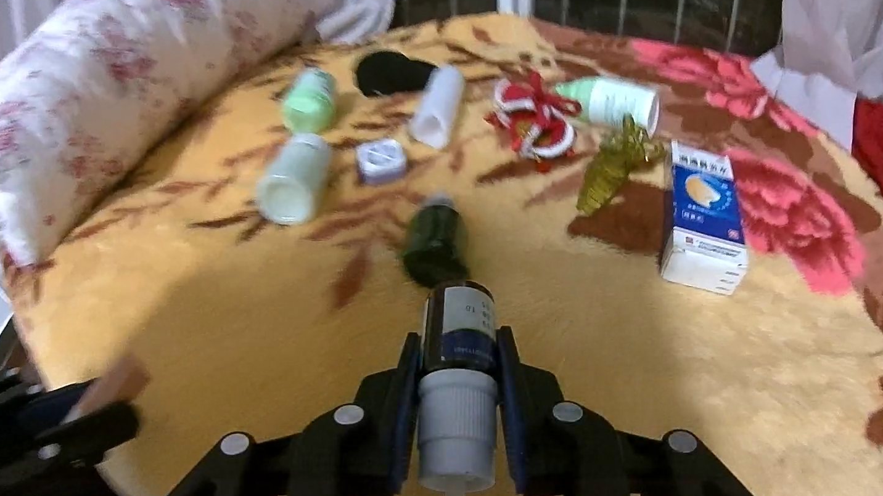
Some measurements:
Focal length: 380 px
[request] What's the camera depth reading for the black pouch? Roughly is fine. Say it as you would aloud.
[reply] Thirty-six centimetres.
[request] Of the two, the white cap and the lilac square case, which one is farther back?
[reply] The lilac square case.
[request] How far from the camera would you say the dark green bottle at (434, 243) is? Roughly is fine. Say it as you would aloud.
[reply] Nineteen centimetres.
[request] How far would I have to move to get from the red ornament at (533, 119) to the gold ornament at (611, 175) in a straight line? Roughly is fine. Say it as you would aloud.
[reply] Seven centimetres.
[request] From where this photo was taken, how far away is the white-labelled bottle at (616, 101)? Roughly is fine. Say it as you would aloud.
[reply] Twenty-nine centimetres.
